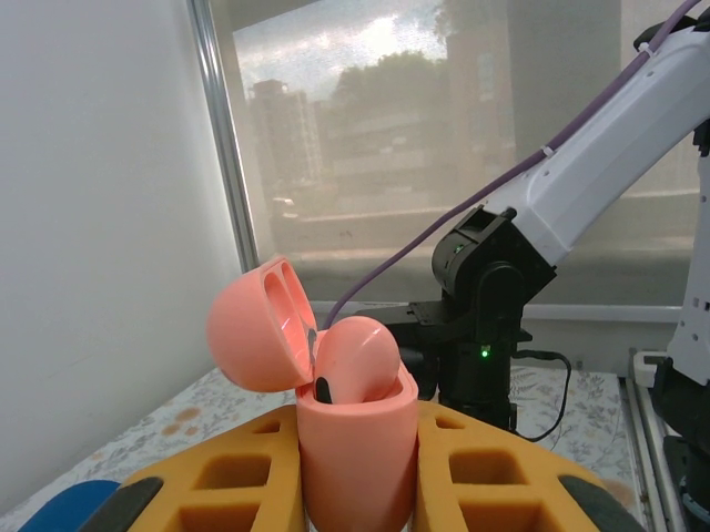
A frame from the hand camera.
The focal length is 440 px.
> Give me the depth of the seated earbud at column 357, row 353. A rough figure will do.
8 cm.
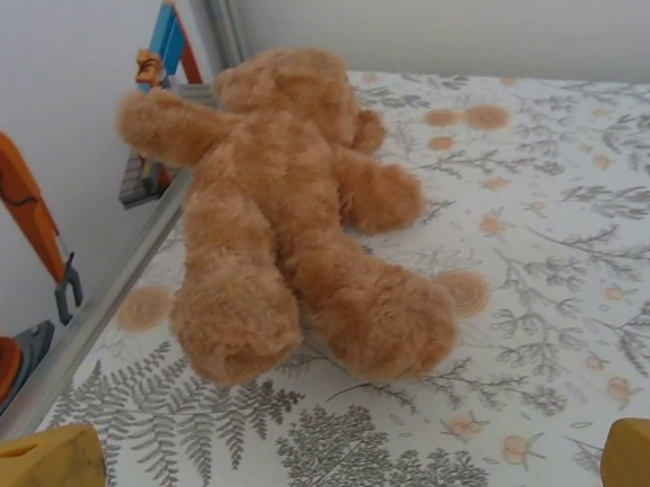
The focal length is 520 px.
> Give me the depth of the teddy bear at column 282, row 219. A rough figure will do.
32 cm.
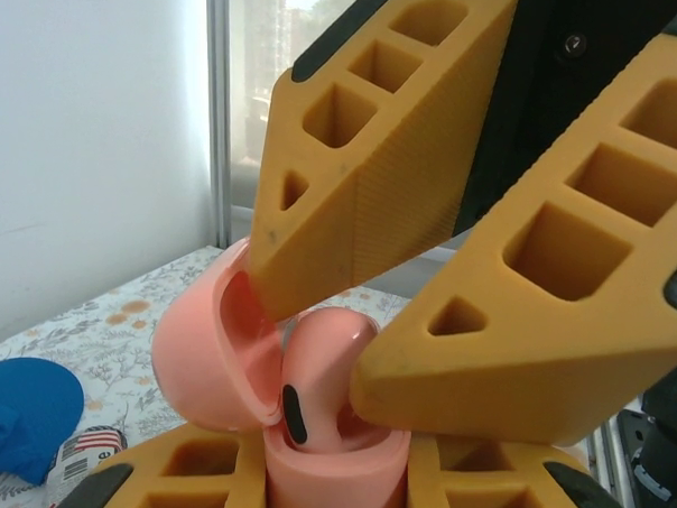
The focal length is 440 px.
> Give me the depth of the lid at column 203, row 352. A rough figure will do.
6 cm.
